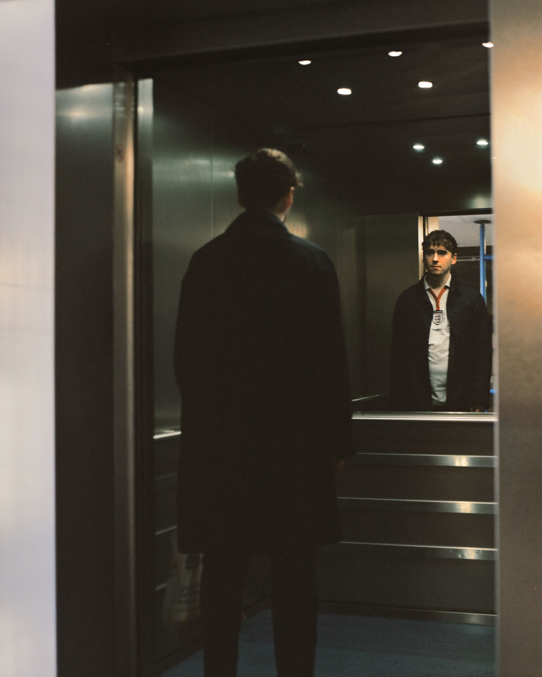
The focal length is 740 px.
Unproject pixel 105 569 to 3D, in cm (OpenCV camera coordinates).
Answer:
(-68, 95, 303)

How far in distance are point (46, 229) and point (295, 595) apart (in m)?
1.70

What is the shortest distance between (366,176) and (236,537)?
149 centimetres

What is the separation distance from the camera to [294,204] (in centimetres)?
288

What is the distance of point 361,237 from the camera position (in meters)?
2.87

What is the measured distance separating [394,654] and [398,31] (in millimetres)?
2312

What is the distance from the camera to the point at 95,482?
3002 millimetres

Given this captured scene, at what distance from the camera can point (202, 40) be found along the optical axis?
9.53 feet

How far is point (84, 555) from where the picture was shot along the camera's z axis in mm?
2949

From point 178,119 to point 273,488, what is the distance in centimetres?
155

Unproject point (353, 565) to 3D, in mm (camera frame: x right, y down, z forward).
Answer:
(319, 884, 2865)

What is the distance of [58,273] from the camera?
113 inches

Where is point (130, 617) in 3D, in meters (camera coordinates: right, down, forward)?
(-0.58, 1.15, 3.03)

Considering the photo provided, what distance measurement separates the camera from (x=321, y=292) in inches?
111

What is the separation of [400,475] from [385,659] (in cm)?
69

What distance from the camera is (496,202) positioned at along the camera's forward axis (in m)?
2.47

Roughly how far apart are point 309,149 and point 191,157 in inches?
19.6

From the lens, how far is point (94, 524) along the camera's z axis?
2.99m
